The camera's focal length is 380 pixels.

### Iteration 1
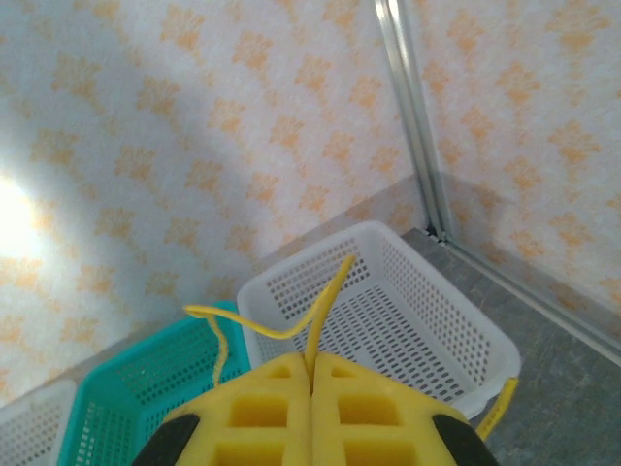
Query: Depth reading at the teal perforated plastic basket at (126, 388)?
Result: Approx. 59.5cm
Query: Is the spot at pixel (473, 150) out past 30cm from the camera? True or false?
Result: True
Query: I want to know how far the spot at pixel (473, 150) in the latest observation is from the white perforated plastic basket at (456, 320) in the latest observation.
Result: Approx. 26.6cm

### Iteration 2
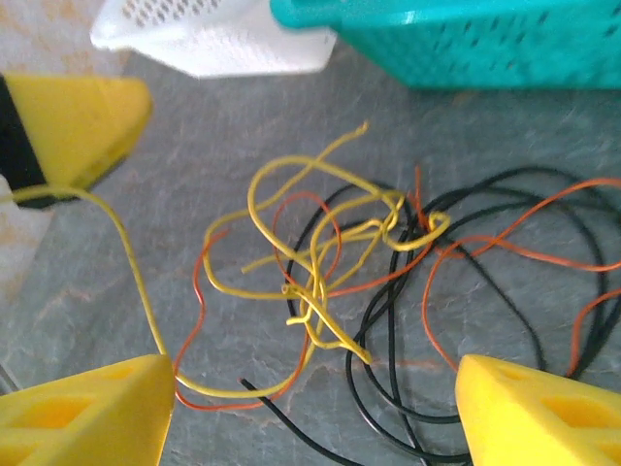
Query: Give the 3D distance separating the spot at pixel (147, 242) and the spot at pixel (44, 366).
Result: Approx. 19.6cm
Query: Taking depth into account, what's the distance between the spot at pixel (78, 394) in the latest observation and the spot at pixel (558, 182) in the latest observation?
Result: Approx. 21.9cm
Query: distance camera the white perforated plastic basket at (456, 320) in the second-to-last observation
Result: Approx. 45.8cm
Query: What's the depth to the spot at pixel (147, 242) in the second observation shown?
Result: Approx. 38.6cm
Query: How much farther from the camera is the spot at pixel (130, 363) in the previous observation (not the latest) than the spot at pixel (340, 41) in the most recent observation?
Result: 26.0cm
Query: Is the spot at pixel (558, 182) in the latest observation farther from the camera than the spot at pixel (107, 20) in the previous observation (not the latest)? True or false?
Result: False
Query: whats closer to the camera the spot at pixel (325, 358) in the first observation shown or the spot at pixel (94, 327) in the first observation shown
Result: The spot at pixel (325, 358) in the first observation shown
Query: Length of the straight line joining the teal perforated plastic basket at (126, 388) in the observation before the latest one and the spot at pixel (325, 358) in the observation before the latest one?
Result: Approx. 63.0cm
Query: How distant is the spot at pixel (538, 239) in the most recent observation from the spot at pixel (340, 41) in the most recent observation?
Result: Approx. 23.4cm
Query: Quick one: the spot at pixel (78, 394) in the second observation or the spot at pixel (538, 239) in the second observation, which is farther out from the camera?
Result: The spot at pixel (538, 239) in the second observation
